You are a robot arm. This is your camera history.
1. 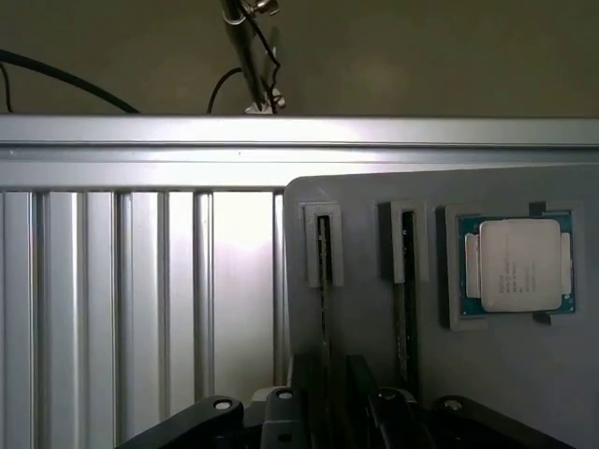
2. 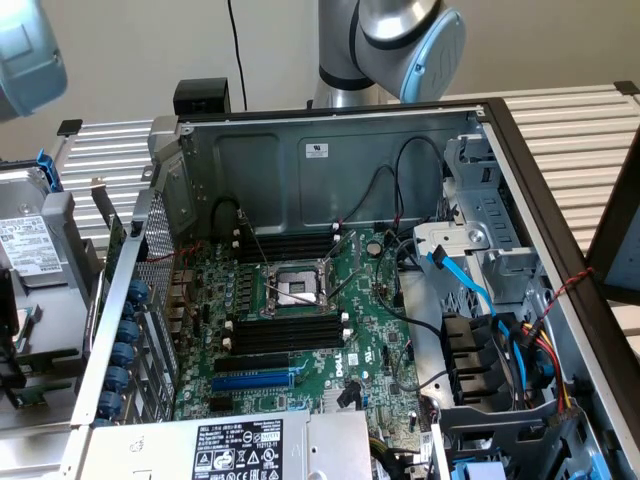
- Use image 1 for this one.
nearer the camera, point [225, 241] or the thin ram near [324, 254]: the thin ram near [324, 254]
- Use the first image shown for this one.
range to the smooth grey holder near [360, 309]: 0.176 m
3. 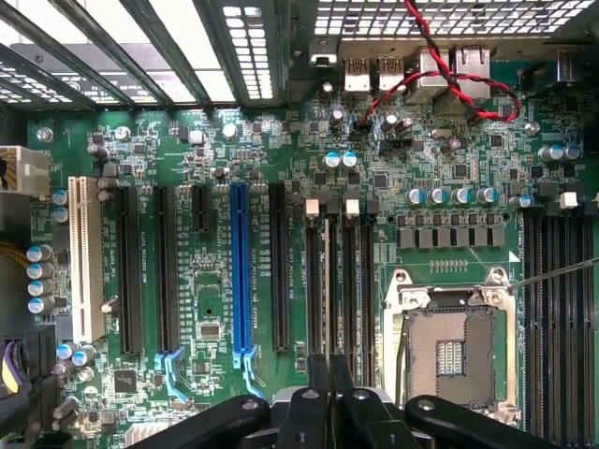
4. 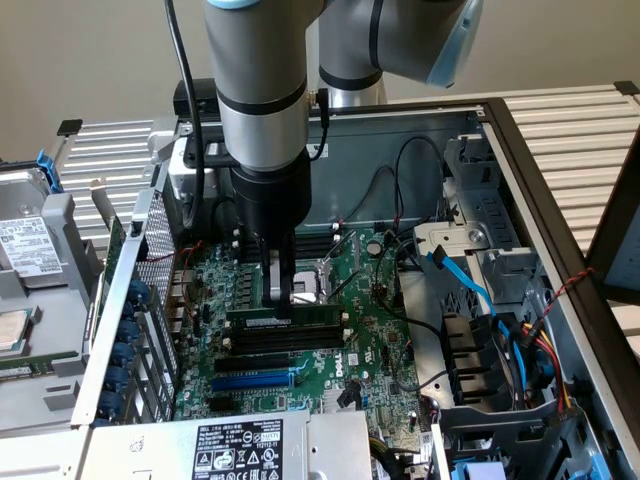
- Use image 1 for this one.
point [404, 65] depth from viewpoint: 1.051 m
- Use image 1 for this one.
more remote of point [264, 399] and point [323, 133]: point [323, 133]
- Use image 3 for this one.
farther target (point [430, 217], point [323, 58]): point [430, 217]
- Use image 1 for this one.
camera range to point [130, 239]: 0.182 m
